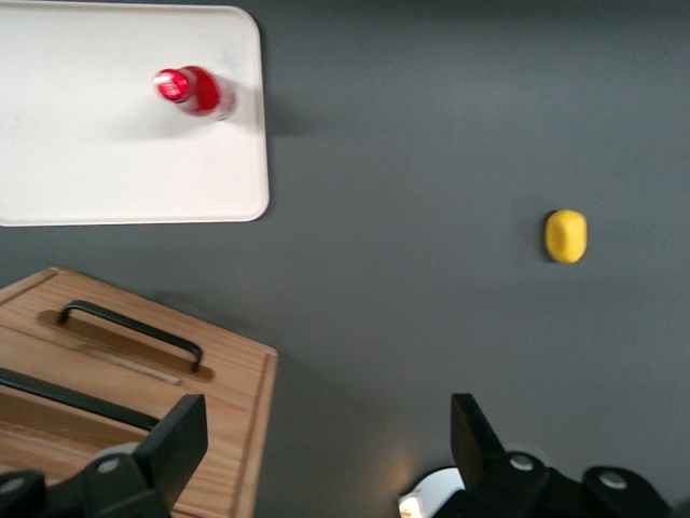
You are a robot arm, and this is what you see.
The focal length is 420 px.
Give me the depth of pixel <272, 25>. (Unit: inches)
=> I'd estimate 20.3 inches.
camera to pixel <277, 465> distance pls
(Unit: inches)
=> It's roughly 28.4 inches from the lens.
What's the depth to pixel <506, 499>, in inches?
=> Estimated at 3.1 inches.
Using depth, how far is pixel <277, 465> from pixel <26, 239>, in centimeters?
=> Looks like 52.6 centimeters.
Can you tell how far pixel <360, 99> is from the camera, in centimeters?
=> Depth: 55.3 centimeters.
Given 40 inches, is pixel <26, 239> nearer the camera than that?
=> Yes.
